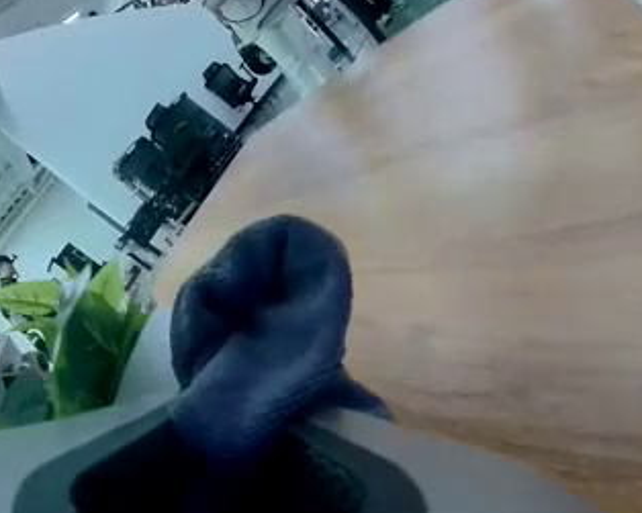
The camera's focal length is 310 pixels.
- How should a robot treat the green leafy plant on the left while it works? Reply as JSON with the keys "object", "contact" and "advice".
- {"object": "green leafy plant", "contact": "avoid", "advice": "Keep the arm clear of the leaves; if it must be moved, hold it gently by its base."}
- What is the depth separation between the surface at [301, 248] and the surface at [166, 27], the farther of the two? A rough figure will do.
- approx. 382 cm
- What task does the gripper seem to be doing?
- Picking up or moving a dark blue cloth
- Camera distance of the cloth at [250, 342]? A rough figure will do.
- approx. 8 cm
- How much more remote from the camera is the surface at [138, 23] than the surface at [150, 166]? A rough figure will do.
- approx. 64 cm
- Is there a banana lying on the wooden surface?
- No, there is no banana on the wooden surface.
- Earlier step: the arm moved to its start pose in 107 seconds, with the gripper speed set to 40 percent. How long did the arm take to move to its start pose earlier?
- 107 seconds
